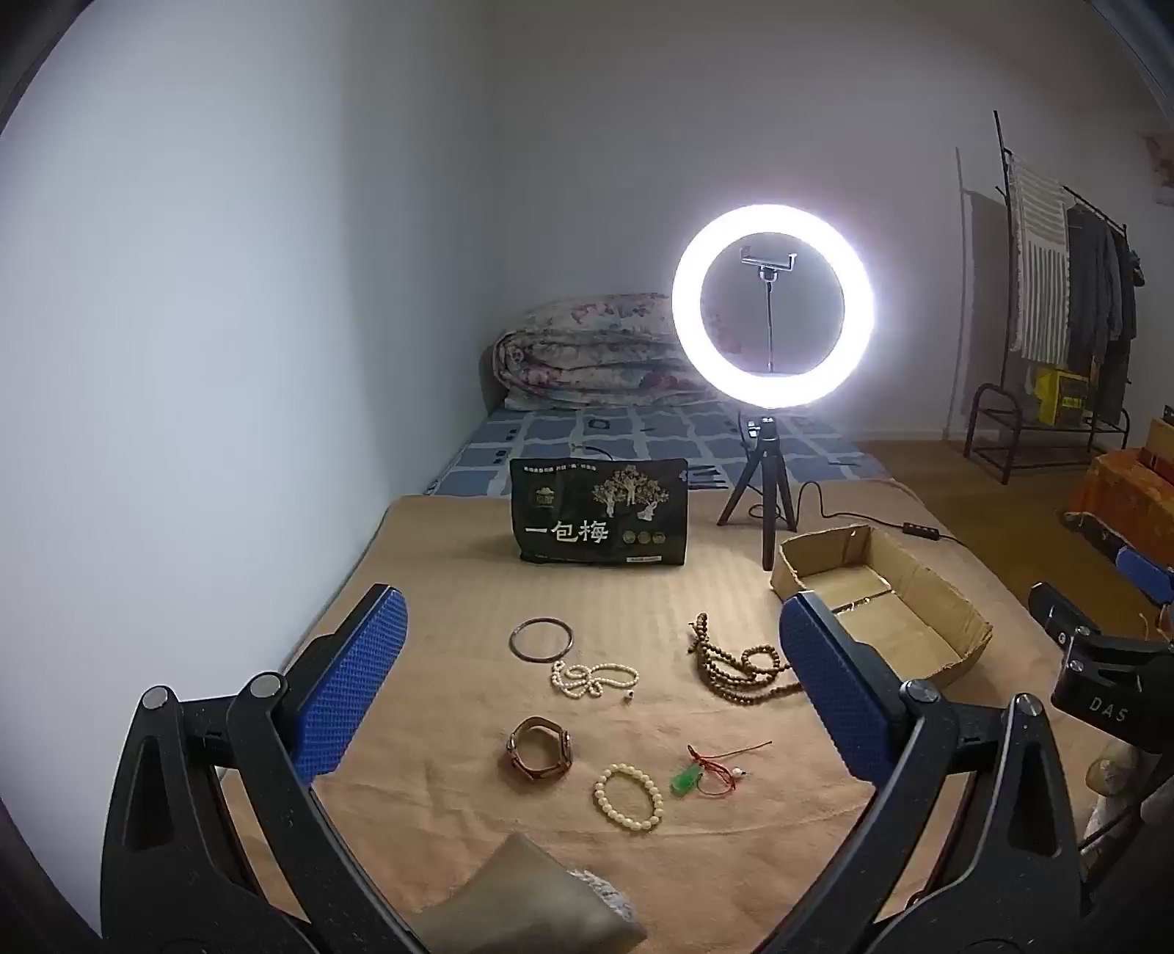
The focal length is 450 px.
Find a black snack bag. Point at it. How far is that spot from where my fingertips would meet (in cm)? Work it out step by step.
Where the fingertips would meet: pixel (588, 581), depth ≈ 13.1 cm
Black snack bag: pixel (577, 508), depth ≈ 60.0 cm
Ahead = object depth - fingertip depth = 60.0 - 13.1 = 46.9 cm
Right of the fingertips ≈ -1.6 cm
Down from the fingertips ≈ 2.5 cm
Total distance = √(ahead² + right² + down²) = √(46.9² + (-1.6)² + 2.5²) = 47.0 cm
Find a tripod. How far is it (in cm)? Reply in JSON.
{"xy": [768, 455], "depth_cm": 58.5}
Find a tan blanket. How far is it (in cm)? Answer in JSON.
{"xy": [422, 800], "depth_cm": 28.5}
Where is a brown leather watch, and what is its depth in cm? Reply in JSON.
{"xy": [556, 730], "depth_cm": 35.2}
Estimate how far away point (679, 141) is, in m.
1.401
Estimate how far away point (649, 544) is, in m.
0.593
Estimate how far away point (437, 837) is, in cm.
25.4
